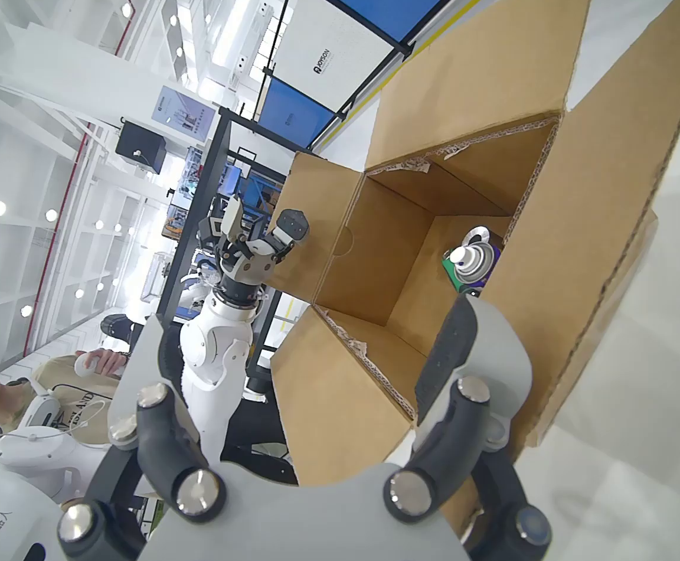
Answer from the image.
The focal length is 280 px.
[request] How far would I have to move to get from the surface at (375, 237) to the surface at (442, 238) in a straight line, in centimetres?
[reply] about 10.7 centimetres
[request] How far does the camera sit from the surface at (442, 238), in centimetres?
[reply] about 47.4 centimetres
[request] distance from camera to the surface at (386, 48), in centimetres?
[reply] about 253.8 centimetres
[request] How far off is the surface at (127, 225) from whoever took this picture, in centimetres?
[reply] about 510.0 centimetres
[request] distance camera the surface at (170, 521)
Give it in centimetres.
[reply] about 4.9 centimetres
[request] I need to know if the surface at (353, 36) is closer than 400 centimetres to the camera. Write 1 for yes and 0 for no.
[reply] 1
